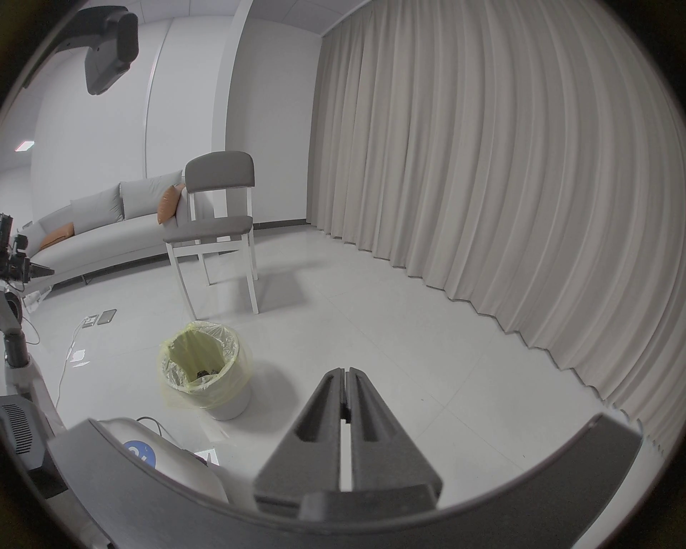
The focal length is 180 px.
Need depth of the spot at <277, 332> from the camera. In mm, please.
Roughly 796 mm from the viewpoint.
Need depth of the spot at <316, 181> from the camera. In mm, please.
Roughly 2224 mm from the viewpoint.
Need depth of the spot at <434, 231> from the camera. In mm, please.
Roughly 1203 mm from the viewpoint.
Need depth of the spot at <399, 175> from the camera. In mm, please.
Roughly 1314 mm from the viewpoint.
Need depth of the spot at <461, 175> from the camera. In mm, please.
Roughly 902 mm from the viewpoint.
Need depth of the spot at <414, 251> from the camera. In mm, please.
Roughly 1294 mm from the viewpoint.
